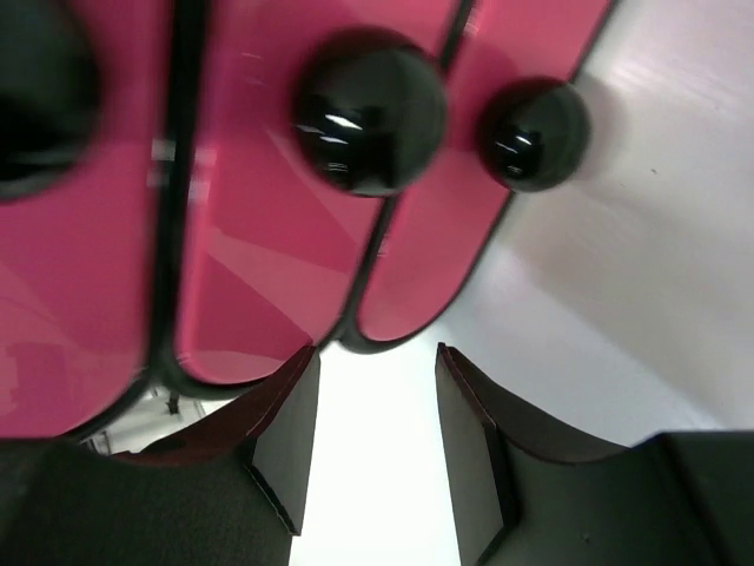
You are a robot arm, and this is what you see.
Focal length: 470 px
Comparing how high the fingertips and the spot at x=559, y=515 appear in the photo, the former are higher.
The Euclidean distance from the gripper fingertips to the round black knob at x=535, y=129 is 8.1 cm.
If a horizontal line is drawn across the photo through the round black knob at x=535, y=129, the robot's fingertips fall below it.
